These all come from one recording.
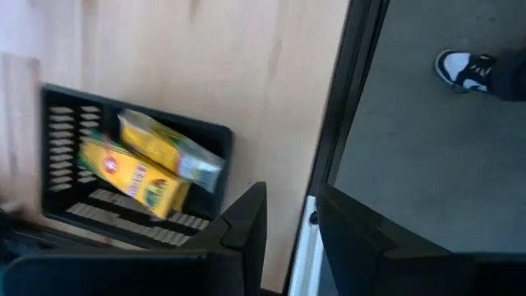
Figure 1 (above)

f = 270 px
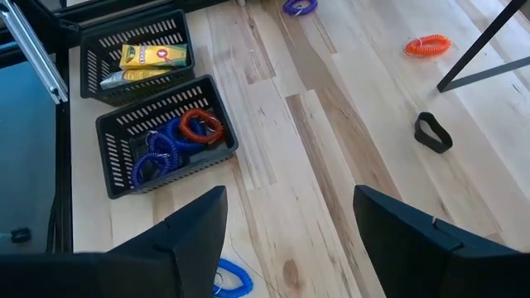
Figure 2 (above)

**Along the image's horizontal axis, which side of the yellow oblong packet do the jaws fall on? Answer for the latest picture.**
Right.

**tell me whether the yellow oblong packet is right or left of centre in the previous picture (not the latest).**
Left.

